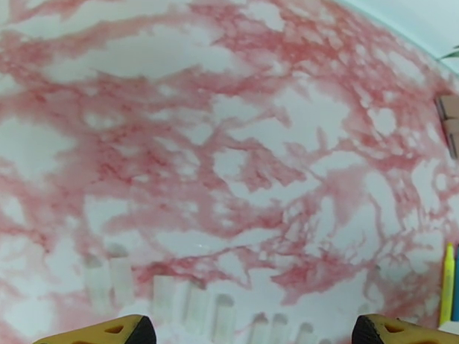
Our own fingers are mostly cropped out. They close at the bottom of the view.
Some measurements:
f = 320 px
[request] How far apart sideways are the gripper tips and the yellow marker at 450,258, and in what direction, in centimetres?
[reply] 26.8 cm to the right
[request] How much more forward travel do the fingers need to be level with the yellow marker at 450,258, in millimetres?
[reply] 211 mm
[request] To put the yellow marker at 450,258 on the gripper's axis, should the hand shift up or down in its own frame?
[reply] down
